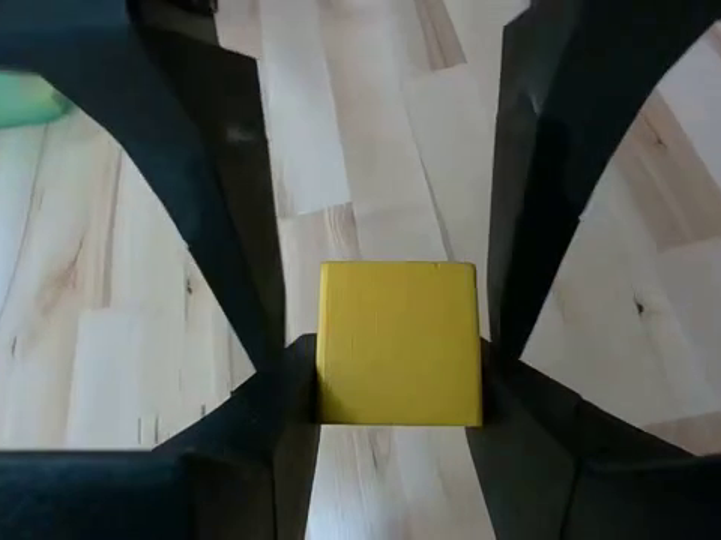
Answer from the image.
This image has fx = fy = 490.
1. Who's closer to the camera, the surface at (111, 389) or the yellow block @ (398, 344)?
It's the yellow block @ (398, 344).
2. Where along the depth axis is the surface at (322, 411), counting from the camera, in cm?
8.5 centimetres.
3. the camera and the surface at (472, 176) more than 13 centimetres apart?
Yes
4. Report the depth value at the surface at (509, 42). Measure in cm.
About 10.3 centimetres from the camera.
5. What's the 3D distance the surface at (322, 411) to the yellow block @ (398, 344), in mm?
Roughly 18 millimetres in a straight line.
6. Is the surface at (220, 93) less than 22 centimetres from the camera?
Yes
